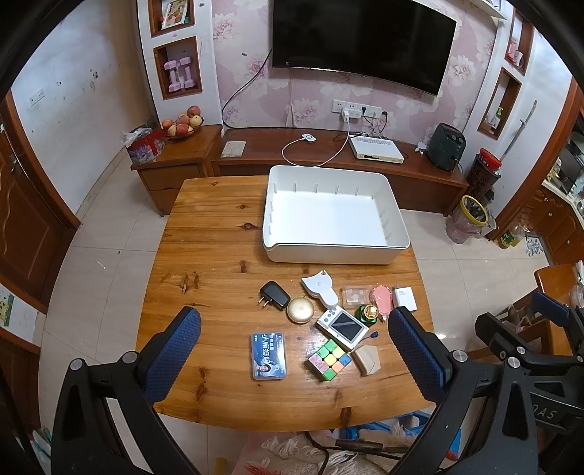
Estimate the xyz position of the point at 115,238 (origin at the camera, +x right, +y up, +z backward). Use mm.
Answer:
(-1280, 45, -1246)

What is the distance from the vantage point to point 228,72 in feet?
3.303

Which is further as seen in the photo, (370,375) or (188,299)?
(188,299)

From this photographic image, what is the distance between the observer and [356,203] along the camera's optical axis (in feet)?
1.932

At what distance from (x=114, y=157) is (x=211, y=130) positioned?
5.022 ft

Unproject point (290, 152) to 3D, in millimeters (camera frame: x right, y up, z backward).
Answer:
(-13, 521, -1191)

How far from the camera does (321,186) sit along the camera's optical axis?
584mm

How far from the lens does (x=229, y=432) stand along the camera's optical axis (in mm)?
699

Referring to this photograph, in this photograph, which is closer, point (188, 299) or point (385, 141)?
point (188, 299)

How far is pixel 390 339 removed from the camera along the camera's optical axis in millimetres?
390

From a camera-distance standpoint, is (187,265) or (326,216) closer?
(187,265)

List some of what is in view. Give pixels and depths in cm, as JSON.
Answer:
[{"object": "table", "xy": [212, 234], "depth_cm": 51.4}, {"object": "cube", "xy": [329, 359], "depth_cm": 32.5}, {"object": "wedge", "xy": [367, 360], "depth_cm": 34.8}]

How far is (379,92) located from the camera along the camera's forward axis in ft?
3.595

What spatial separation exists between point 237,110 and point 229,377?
1449 millimetres

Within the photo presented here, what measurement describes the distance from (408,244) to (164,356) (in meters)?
0.458

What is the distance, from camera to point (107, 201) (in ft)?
4.757

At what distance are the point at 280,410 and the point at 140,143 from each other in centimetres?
123.3

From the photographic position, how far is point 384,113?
4.002 ft
